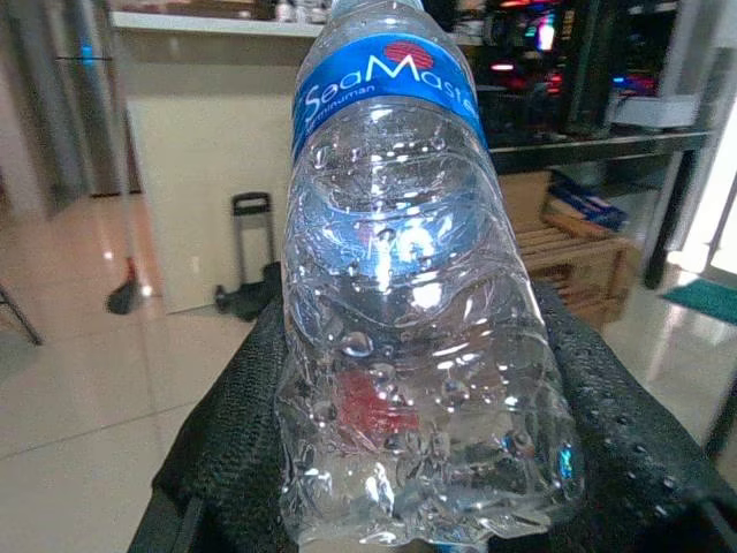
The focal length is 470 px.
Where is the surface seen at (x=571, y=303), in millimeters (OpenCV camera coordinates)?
(521, 73, 1234)

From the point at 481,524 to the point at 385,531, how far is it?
0.014 meters

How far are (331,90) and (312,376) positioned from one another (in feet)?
0.219

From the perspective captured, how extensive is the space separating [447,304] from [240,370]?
3.4 cm

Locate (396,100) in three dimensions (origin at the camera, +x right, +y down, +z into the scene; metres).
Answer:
(0.005, -0.037, 0.099)

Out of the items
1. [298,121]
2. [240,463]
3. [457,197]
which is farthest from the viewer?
[298,121]

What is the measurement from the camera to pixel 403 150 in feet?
0.302

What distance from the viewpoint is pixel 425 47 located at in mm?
108

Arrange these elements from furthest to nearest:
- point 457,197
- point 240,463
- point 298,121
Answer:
point 298,121 > point 457,197 > point 240,463

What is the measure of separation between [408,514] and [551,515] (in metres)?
0.019

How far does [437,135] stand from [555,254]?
1092 millimetres

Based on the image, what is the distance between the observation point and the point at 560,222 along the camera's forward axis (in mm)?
1250

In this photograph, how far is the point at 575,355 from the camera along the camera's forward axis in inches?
2.72

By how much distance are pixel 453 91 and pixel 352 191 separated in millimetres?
36

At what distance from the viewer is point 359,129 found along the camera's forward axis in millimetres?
96

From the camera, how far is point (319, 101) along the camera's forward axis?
10.5 centimetres

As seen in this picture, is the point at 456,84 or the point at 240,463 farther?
the point at 456,84

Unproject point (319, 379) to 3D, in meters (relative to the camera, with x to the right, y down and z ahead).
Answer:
(-0.008, 0.015, 0.069)

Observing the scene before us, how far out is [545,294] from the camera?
0.274 ft

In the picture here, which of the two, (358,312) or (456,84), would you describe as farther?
(456,84)

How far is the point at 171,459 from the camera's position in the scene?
6.3 centimetres

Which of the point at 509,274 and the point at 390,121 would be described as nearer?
the point at 509,274

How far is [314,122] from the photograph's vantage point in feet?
0.335
